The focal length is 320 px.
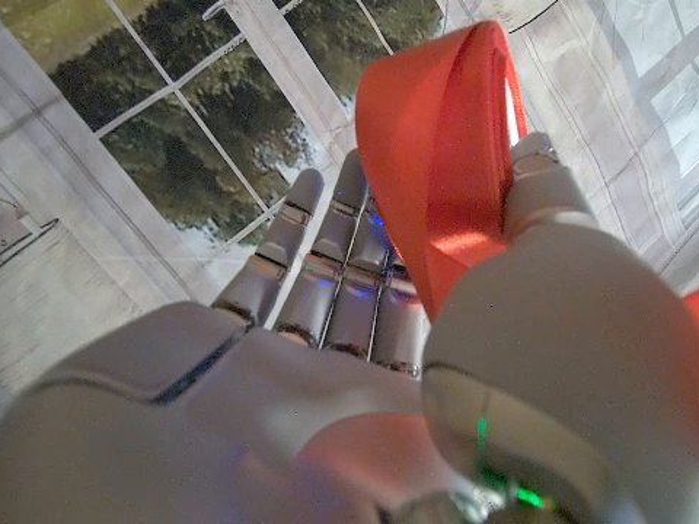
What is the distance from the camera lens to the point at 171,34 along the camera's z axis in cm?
30.9

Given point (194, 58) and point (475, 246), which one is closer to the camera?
point (475, 246)

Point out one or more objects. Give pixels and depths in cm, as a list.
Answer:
- orange ribbon (441, 162): 9.4 cm

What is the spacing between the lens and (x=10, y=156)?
291mm

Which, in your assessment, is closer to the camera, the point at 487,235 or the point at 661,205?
the point at 487,235

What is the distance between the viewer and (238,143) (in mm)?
320

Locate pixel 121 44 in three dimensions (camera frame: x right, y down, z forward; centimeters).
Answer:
(-19.4, -17.3, 30.3)

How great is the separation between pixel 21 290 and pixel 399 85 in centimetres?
35.4

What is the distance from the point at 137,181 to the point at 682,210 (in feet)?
2.162

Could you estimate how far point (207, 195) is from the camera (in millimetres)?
316

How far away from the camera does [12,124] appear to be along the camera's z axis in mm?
291

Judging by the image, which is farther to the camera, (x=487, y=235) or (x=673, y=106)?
(x=673, y=106)

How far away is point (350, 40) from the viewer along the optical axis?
33.4 cm

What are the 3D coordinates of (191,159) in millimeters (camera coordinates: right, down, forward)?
(-143, -86, 313)

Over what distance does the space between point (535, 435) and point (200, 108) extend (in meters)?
0.350

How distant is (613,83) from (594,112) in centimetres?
4.4

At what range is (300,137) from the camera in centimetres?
32.7

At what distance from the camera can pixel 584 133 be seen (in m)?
0.379
